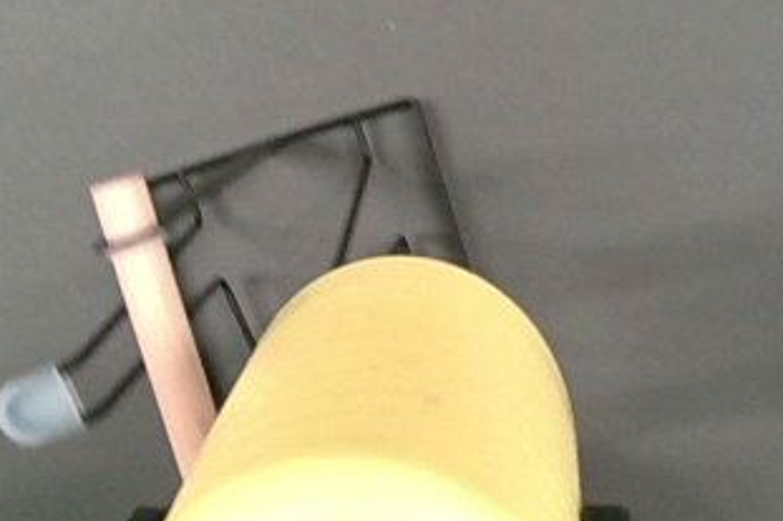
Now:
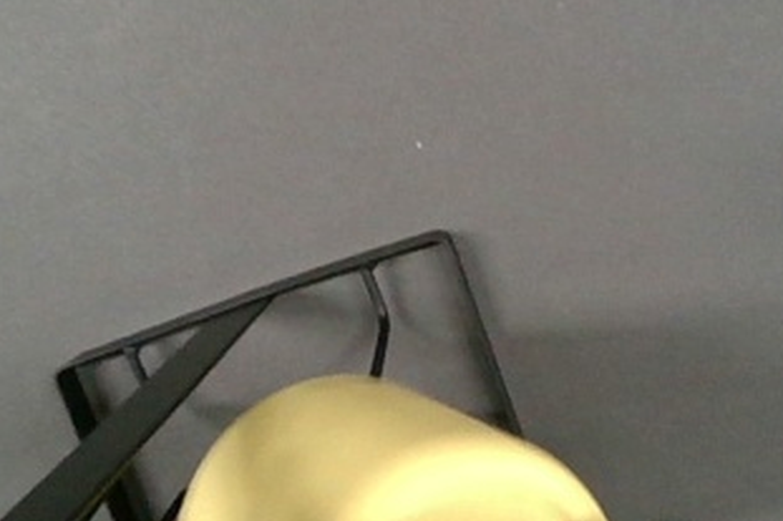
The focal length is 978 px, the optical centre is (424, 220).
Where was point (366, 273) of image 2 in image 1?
[354, 124]
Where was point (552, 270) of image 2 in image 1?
[488, 123]
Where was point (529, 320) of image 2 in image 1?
[470, 160]
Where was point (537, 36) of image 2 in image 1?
out of view
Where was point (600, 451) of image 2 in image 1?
[519, 259]
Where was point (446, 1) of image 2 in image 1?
out of view
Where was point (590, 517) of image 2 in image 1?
moved
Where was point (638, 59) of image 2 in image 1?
out of view
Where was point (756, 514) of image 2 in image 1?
[631, 308]
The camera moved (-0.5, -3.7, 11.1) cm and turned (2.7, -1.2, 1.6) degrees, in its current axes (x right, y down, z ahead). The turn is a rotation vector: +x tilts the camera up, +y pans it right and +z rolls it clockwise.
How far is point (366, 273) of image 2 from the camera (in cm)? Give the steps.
Match in image 1: (354, 124)
Lens distortion: small
Without the rotation = (354, 124) rotated by (-2.7, 1.2, -1.6) degrees = (373, 172)
Shift in y = 172 - 273 = -101 px
Pixels from centre = 172 - 220 = -48 px
Depth = (focal length · move down - pixels from centre · move ahead) / shift = (978 · (-3.7) - (-48) · 11.1) / (-101) = (-3618.6 - (-532.8)) / (-101) = -3085.8 / (-101) = 30.6 cm
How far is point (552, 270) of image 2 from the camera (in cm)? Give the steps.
Match in image 1: (488, 123)
Lens distortion: small
Without the rotation = (488, 123) rotated by (-2.7, 1.2, -1.6) degrees = (506, 167)
Shift in y = 167 - 270 = -103 px
Pixels from centre = 167 - 220 = -53 px
Depth = (focal length · move down - pixels from centre · move ahead) / shift = (978 · (-3.7) - (-53) · 11.1) / (-103) = (-3618.6 - (-588.3)) / (-103) = -3030.3 / (-103) = 29.4 cm
